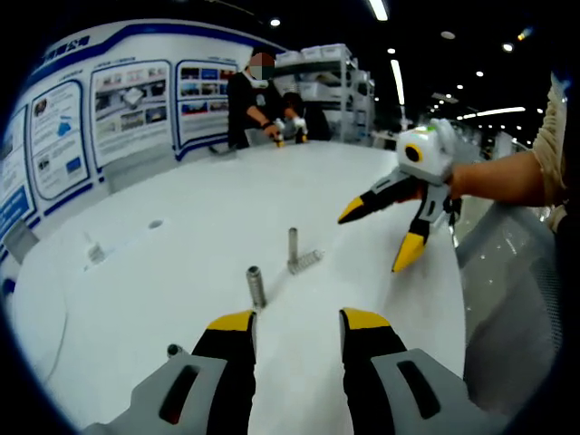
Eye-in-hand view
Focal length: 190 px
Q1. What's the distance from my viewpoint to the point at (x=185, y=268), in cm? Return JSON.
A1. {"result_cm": 25.5}

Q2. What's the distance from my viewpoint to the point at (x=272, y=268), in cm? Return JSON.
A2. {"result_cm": 26.4}

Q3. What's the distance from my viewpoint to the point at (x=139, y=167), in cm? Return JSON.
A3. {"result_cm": 70.7}

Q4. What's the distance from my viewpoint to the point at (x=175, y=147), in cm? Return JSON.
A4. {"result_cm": 176.4}

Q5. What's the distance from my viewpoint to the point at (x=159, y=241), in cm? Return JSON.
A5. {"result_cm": 31.1}

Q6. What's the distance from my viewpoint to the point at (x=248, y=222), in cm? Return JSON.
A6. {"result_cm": 37.5}

